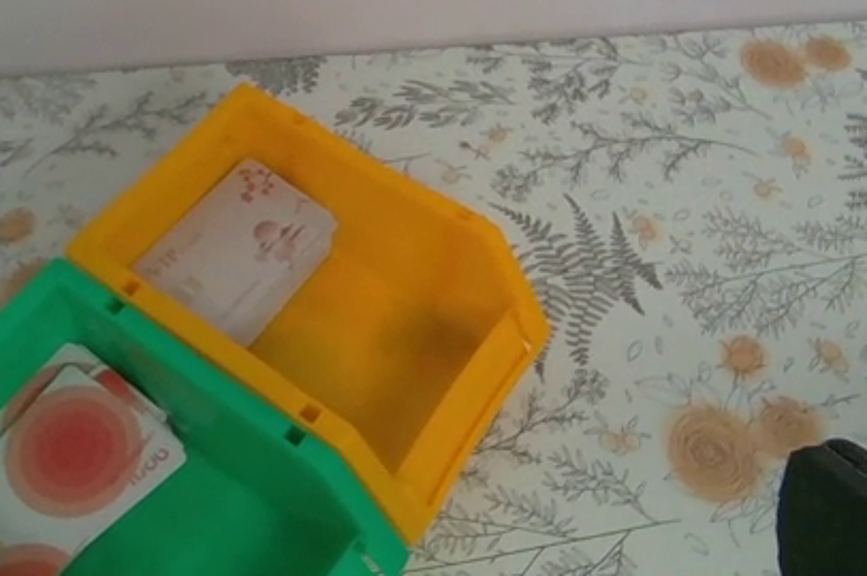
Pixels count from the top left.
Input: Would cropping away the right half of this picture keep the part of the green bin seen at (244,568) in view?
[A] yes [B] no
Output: A
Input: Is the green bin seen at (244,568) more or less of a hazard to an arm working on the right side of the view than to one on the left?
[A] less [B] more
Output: A
